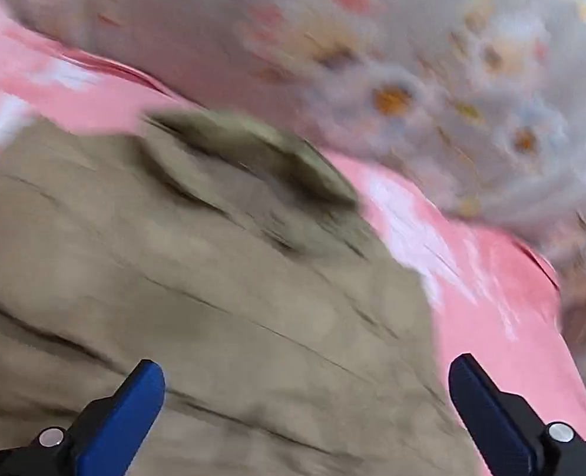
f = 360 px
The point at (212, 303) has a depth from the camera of 278 mm.
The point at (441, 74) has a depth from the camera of 493 mm.
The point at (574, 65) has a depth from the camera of 444 mm.
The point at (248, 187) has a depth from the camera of 417 mm.
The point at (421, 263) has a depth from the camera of 536 mm.
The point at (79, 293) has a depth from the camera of 218 mm.
